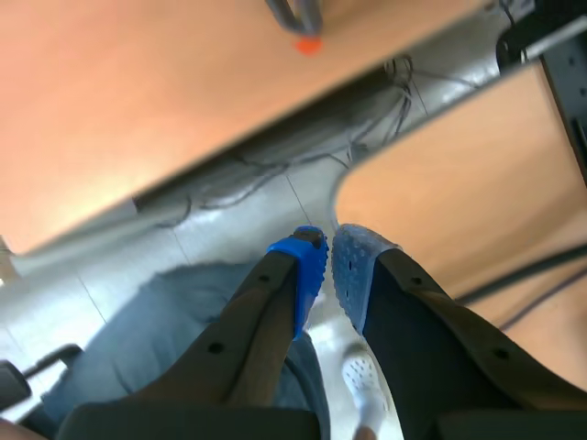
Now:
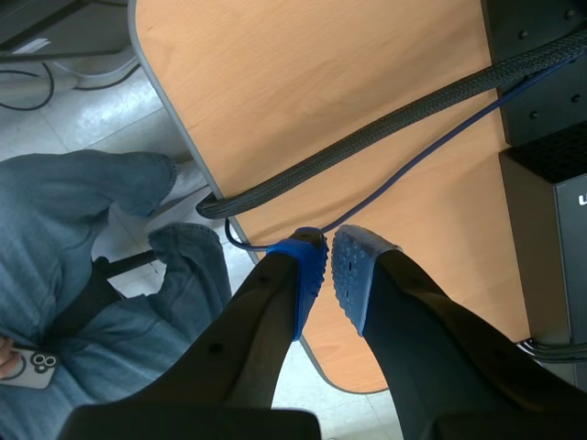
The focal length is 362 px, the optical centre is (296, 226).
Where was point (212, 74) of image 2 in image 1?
[384, 232]
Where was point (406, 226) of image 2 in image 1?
[536, 347]
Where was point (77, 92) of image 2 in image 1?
[202, 210]
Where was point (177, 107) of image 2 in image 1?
hidden
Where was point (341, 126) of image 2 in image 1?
[479, 268]
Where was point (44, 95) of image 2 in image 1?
[181, 216]
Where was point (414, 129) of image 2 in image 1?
[538, 271]
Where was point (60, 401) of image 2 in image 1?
out of view
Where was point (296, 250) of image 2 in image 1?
on the gripper
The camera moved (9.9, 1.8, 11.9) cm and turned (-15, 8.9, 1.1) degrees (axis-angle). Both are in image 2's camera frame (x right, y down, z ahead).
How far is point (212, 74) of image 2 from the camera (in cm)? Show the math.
Same point in image 1: (384, 232)
Lens distortion: small
Without the rotation = (384, 232) rotated by (15, -8.9, -1.1) degrees = (327, 135)
Disparity in x = 327 - 212 = 115 px
Pixels from centre = 327 - 296 = 31 px
Depth = (focal length * move right - pixels from centre * move ahead) / disparity = (362 * 9.9 - 31 * 11.9) / 115 = (3583.8 - 368.9) / 115 = 3214.9 / 115 = 28.0 cm
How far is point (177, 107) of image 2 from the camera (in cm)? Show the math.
Same point in image 1: hidden, so can't triangulate
Depth by eye: about 28.9 cm
